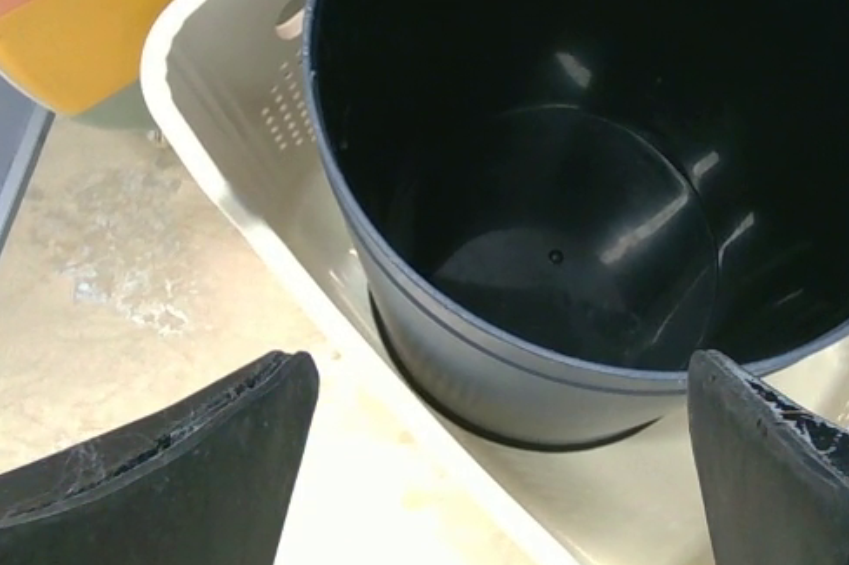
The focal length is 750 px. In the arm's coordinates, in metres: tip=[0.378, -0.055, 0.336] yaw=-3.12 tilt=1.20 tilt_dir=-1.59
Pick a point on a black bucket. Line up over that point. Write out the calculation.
Black bucket: pixel (641, 75)
Spot straight below the gripper: (464, 468)
Gap right in the picture ≈ 0.096 m
Gap up in the picture ≈ 0.220 m
Picture right, in the arm's axes = (cos(yaw), sin(yaw)) = (cos(-3.12), sin(-3.12)) = (-1.000, -0.022)
Picture up, in the arm's axes = (-sin(yaw), cos(yaw)) = (0.022, -1.000)
Move = gap right * picture right + gap up * picture up = 0.096 * (-1.000, -0.022) + 0.220 * (0.022, -1.000) = (-0.091, -0.222) m
Goal = tip + move = (0.378, -0.055) + (-0.091, -0.222) = (0.287, -0.277) m
Length of the move = sqrt((-0.091)^2 + (-0.222)^2) = 0.240 m
Lined up to begin with (within 0.02 m)? 0.240 >= 0.02, so no
